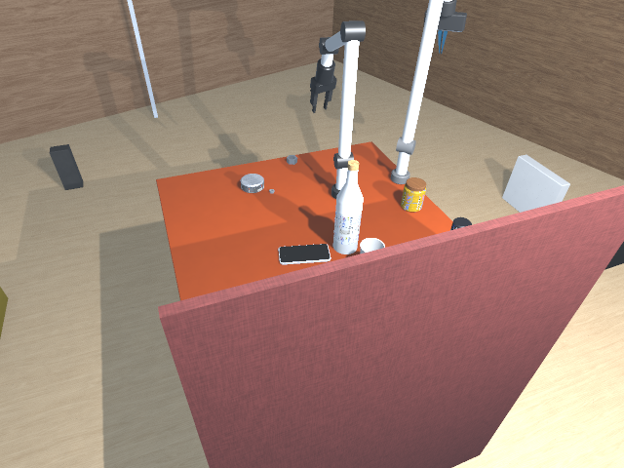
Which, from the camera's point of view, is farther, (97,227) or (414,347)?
(97,227)

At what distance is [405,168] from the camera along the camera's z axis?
5.146 ft

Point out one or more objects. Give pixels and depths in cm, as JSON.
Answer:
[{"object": "can", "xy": [252, 183], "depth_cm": 151.9}, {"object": "phone", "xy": [304, 253], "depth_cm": 128.5}, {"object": "bottle", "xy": [348, 213], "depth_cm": 119.6}, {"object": "jar", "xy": [413, 194], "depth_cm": 141.8}]

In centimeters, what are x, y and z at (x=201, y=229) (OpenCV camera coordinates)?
(-35.9, -1.4, 137.3)

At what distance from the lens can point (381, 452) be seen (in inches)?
46.56

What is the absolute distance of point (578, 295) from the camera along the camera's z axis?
1006mm

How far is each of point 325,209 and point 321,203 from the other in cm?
3.6

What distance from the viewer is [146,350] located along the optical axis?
193.4 cm

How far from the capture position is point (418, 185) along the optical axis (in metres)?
1.42

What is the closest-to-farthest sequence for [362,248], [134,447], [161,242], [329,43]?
1. [362,248]
2. [329,43]
3. [134,447]
4. [161,242]

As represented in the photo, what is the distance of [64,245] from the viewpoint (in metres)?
2.46

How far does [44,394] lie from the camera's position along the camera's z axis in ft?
5.78

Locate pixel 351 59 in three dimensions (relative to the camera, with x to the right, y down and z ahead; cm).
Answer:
(11.4, -50.1, 122.0)

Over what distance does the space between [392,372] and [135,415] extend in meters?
1.28

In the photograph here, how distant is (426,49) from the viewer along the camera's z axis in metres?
1.32

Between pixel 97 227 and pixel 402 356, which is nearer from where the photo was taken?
pixel 402 356

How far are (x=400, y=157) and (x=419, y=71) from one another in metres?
0.31

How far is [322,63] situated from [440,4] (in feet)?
1.40
